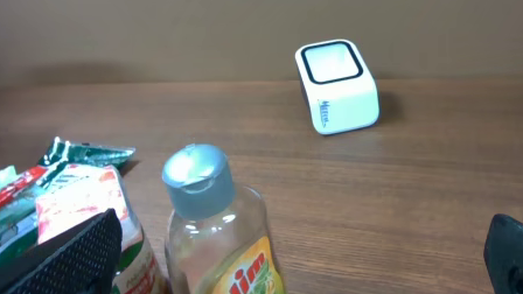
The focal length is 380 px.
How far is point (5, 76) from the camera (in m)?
0.888
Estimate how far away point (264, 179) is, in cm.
43.1
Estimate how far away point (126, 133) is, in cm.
58.4
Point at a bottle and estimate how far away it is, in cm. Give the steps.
Location: (222, 264)
Opposite edges: (166, 241), (266, 217)
Span in pixels = sqrt((266 - 166)^2 + (241 - 217)^2) = 103 px
Real span: about 5.2 cm
Depth = focal length * real span / span in pixels = 380 * 5.2 / 103 = 19.2 cm
